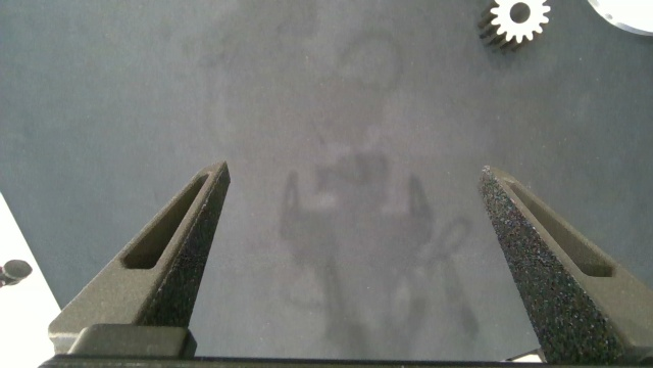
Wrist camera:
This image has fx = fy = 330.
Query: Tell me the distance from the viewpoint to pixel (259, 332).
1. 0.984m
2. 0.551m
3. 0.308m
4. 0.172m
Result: 3.
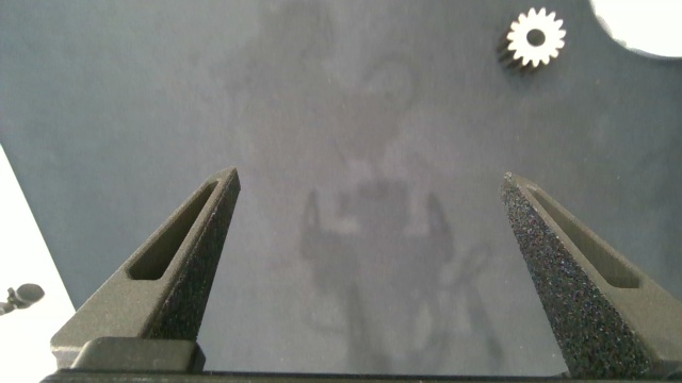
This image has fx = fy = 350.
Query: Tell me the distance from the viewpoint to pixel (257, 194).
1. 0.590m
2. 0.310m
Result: 2.
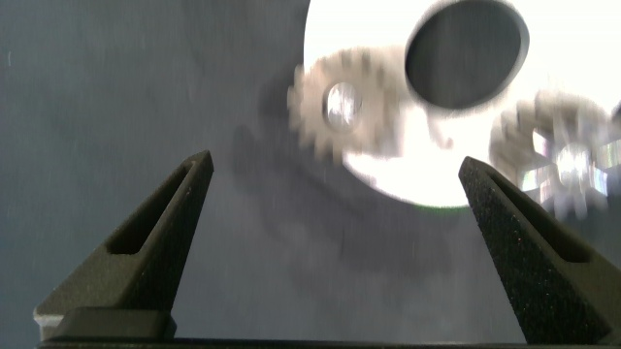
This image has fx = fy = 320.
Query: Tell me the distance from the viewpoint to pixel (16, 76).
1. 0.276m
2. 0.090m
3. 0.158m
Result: 3.
